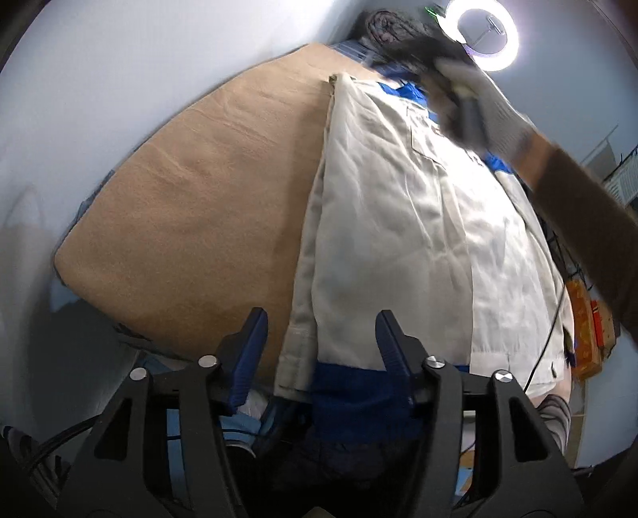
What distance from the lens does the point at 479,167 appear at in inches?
18.13

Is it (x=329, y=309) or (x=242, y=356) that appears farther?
(x=329, y=309)

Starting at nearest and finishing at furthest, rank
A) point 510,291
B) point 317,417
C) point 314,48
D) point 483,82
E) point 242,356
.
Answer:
point 242,356 → point 317,417 → point 483,82 → point 510,291 → point 314,48

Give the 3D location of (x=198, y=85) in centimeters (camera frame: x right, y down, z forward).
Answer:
(-13.9, -20.2, 21.7)

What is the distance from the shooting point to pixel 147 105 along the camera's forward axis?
0.525ft

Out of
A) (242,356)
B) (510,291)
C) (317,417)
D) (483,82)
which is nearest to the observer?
(242,356)

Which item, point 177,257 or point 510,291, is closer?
point 177,257

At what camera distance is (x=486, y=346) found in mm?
220

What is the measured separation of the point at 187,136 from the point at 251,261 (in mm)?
144

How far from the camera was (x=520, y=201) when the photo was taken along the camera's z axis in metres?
0.45

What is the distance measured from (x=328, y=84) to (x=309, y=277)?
15.04 inches

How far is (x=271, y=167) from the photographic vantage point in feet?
0.72

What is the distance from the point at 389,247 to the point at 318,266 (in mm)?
69

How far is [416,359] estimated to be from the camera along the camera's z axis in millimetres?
79

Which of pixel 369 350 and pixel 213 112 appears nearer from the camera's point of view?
pixel 369 350

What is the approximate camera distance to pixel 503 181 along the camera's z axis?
0.48m

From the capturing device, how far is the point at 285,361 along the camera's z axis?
0.479 ft

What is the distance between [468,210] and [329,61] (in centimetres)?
46.7

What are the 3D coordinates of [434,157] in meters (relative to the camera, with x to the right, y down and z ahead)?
(0.175, -0.146, 0.319)

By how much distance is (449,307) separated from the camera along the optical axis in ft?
0.66

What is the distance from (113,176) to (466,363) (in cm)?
34.9

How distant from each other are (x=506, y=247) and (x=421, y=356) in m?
0.40

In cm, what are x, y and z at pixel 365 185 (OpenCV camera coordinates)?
(4.8, -6.8, 23.1)
